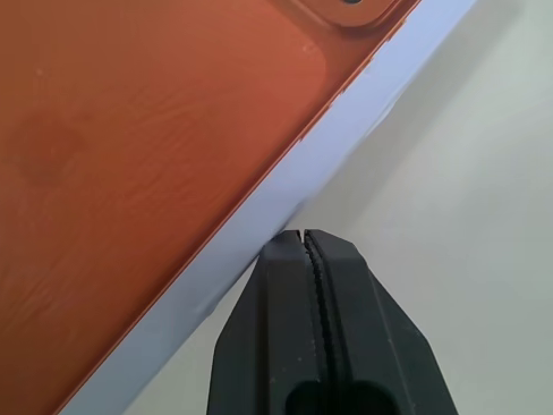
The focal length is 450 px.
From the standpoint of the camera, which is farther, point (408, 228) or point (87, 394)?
point (408, 228)

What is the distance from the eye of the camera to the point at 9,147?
91mm

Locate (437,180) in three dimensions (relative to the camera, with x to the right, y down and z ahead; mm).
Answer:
(47, -8, 132)

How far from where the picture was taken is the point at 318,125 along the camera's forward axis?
9.4 centimetres

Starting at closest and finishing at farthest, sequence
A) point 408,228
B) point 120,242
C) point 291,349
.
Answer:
point 291,349, point 120,242, point 408,228

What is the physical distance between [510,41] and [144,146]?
0.112 m

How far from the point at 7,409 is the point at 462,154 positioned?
5.09 inches

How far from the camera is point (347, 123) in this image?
0.314ft

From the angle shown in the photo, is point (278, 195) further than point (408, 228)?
No

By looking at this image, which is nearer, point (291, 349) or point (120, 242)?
point (291, 349)

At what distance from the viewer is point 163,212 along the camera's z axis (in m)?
0.093

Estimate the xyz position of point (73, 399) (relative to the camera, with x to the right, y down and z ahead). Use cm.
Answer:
(-3.8, 3.6, 8.1)

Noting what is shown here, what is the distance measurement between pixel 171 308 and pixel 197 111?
0.042m

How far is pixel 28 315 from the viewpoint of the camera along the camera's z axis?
8.6 centimetres

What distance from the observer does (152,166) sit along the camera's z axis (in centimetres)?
9.4

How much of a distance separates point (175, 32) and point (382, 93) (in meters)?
0.048

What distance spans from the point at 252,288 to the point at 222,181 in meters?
0.029

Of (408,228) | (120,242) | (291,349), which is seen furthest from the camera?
(408,228)

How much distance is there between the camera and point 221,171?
96mm

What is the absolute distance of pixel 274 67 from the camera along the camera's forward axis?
0.100 metres

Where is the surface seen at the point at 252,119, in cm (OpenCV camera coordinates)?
(-0.5, -1.9, 9.8)

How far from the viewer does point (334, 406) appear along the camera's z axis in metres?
0.061

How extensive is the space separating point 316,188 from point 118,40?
54 mm
